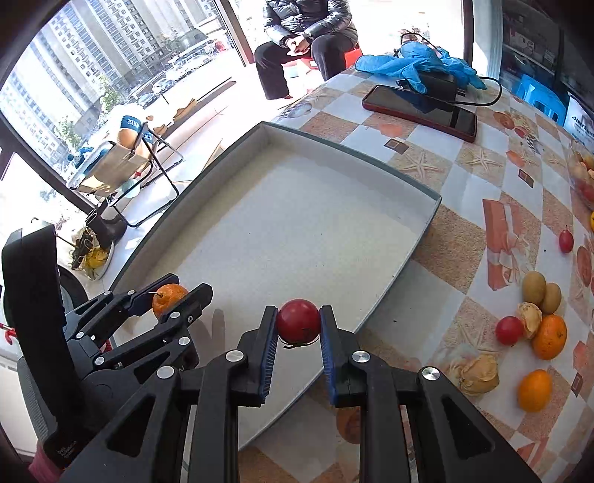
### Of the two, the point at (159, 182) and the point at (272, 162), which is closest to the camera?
point at (272, 162)

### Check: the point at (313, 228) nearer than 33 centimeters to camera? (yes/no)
Yes.

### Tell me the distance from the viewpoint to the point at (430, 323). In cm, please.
14.4

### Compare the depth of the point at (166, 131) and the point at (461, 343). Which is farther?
point at (166, 131)

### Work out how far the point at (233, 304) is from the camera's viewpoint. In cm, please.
18.5

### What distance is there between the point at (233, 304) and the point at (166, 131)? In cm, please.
170.3

